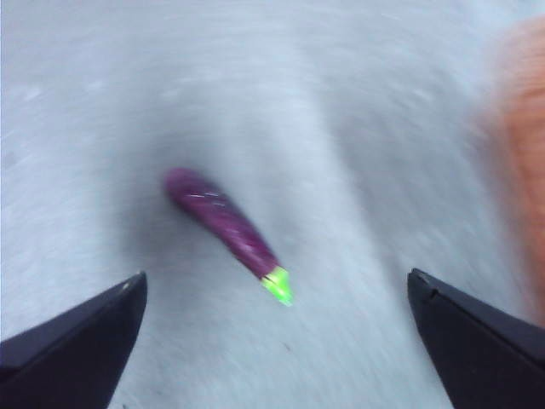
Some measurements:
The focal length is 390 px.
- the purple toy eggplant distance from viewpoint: 0.374 m
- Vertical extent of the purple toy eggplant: 0.039 m
